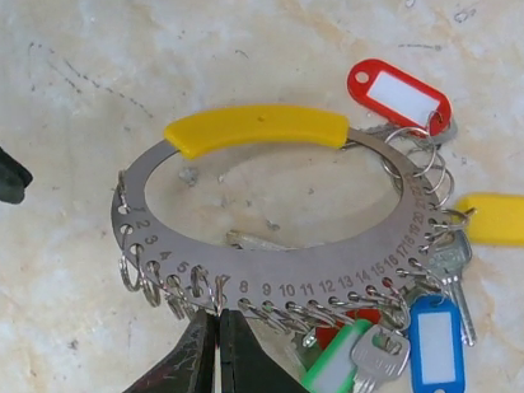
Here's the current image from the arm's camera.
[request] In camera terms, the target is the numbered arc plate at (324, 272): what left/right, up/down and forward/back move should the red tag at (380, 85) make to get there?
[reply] left: 3.4 centimeters, down: 8.2 centimeters, back: 4.6 centimeters
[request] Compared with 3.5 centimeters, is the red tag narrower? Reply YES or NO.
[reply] YES
